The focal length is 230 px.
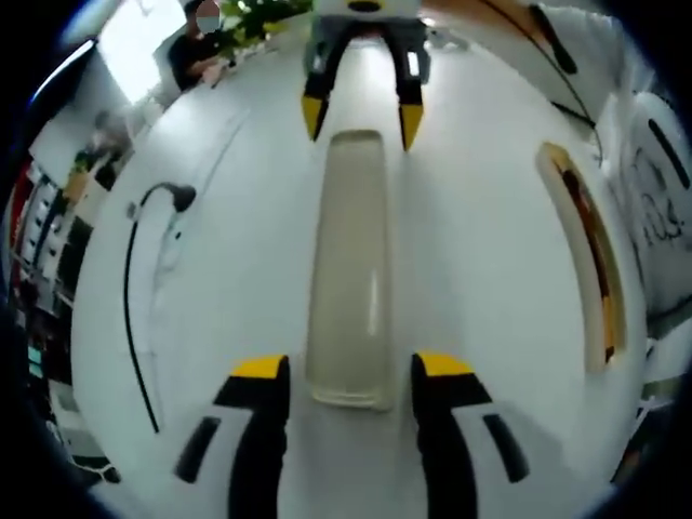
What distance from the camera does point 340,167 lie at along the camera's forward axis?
7.98 inches

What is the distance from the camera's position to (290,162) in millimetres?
219

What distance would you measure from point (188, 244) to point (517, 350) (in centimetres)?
31.7

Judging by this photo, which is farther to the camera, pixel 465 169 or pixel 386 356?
pixel 465 169

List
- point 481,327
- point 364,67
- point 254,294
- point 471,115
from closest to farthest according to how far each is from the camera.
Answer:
point 481,327, point 254,294, point 471,115, point 364,67

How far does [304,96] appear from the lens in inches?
6.45

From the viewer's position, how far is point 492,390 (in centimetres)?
11.2

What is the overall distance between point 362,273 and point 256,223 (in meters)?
0.109

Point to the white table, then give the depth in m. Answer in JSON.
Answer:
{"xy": [227, 281], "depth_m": 0.174}

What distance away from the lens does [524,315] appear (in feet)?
0.416

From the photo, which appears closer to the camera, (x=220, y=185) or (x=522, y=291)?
(x=522, y=291)

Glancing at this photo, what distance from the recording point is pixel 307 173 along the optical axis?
8.16 inches

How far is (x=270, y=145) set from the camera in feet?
0.787

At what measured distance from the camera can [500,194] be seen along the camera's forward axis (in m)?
0.168

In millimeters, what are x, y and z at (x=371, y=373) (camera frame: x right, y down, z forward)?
(12, 74, 131)

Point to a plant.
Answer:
(254, 11)

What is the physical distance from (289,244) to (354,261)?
5.6 cm

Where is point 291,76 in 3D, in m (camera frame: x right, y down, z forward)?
(-0.128, -0.381, 0.347)

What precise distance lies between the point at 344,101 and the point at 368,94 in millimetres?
36
